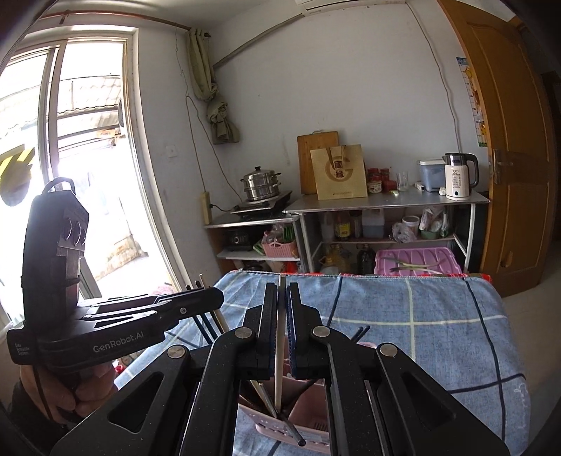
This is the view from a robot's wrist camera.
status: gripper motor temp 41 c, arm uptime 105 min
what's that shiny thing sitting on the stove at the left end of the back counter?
it's a silver cooking pot with a lid.
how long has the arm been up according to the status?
the arm has been up for 105 min.
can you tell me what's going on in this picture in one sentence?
a black gripper is holding a thin light-coloured stick over a pink basket on a table with a blue cloth, with a kitchen area behind it.
Which is the closer of the two, point 230,252 or point 364,322?
point 364,322
Quick one: the pink basket near 312,400 or point 359,104, which is farther out from the camera?
point 359,104
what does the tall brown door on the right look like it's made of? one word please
wood
